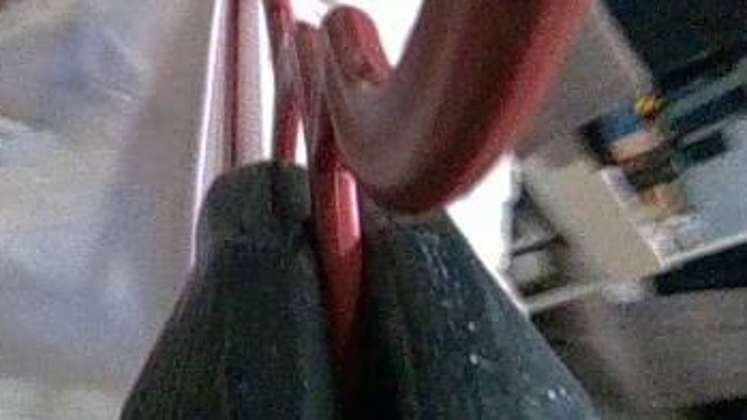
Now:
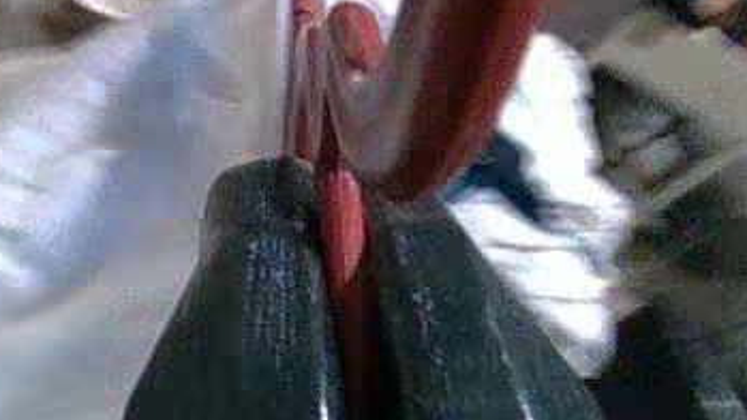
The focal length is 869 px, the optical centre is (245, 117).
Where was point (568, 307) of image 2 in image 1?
hidden
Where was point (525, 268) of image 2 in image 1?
hidden
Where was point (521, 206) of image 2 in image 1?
hidden
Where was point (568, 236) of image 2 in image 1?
hidden
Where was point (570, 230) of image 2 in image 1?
hidden
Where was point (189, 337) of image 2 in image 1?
on the gripper
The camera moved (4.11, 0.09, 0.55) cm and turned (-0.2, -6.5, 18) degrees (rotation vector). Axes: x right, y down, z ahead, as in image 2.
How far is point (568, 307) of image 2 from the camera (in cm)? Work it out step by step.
In image 1: hidden, so can't triangulate
Estimated depth ≈ 52.3 cm
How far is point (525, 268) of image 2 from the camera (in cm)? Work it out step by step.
In image 1: hidden, so can't triangulate
Estimated depth ≈ 50.5 cm
